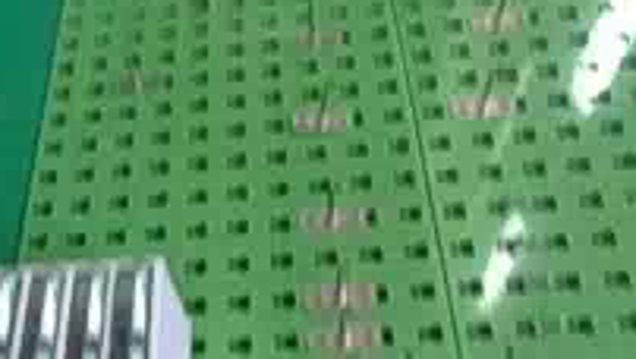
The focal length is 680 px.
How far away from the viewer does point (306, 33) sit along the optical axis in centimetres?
98.7

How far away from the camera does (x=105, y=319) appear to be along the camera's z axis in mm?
559

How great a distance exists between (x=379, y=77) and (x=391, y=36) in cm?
7.7

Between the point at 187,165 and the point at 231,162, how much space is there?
0.056m

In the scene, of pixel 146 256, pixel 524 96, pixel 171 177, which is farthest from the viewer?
pixel 524 96

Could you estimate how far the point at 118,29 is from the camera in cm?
101.0

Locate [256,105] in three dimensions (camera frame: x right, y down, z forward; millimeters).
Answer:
(-84, -96, 911)

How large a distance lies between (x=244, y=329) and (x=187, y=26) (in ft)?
1.613

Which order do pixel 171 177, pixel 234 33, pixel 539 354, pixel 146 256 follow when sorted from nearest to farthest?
pixel 539 354
pixel 146 256
pixel 171 177
pixel 234 33

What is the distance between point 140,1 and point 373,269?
57.2cm

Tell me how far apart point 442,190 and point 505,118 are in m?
0.134

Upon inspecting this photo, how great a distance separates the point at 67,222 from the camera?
0.808 m

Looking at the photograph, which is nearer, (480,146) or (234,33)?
(480,146)

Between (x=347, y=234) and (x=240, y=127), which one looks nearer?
(x=347, y=234)

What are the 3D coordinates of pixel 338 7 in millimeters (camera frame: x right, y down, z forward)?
(24, -242, 1016)

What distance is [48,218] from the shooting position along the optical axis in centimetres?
81.0

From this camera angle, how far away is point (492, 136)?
34.23 inches

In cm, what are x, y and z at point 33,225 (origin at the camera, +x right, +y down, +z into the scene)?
(-35.5, 5.5, 80.5)

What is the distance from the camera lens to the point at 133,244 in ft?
2.581

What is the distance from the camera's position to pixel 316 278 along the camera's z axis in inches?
29.81

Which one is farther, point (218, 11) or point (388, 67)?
point (218, 11)

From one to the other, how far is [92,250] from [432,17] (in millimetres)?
560

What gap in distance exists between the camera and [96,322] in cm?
55.6
